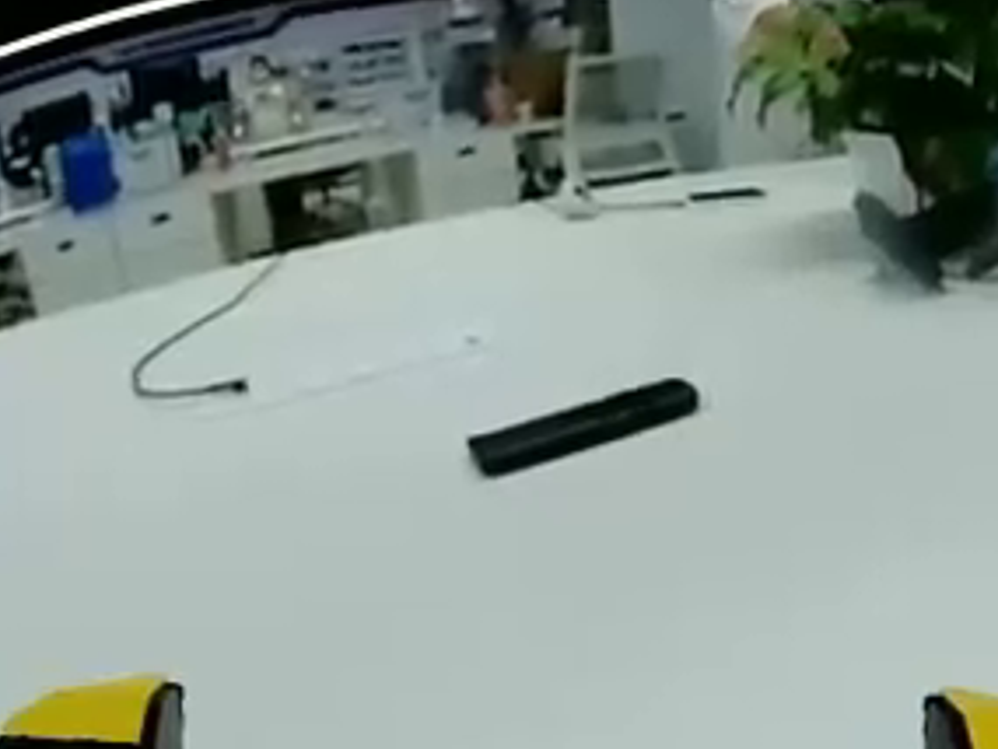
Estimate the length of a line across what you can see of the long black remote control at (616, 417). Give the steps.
True span ≈ 14.9 cm
Edge pixels: (473, 460), (694, 394)
Span in the image = √((694 − 473)² + (460 − 394)²) = 231 px
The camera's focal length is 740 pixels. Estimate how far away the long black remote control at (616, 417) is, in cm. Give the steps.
Depth = focal length × true span / span in the image = 740 × 14.9 / 231 = 47.7 cm
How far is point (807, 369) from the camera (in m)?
0.510
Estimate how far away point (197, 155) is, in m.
3.179
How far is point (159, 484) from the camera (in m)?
0.446
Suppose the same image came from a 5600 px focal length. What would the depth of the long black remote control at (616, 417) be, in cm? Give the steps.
Depth = focal length × true span / span in the image = 5600 × 14.9 / 231 = 361.2 cm
